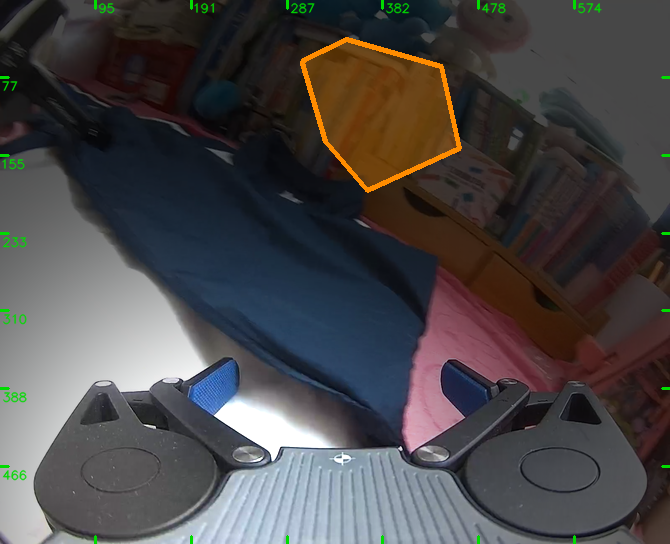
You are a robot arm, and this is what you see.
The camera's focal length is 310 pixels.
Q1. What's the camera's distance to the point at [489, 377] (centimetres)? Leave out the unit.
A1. 27.4

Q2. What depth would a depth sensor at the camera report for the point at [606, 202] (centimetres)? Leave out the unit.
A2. 35.1

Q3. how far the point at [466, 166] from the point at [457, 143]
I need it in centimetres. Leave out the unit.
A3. 3.5

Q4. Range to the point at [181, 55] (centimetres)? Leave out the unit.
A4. 40.7

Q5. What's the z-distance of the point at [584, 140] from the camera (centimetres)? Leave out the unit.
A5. 36.0

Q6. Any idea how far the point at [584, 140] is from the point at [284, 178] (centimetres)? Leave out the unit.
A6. 48.8

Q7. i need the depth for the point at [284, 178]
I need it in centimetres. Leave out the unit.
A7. 39.8

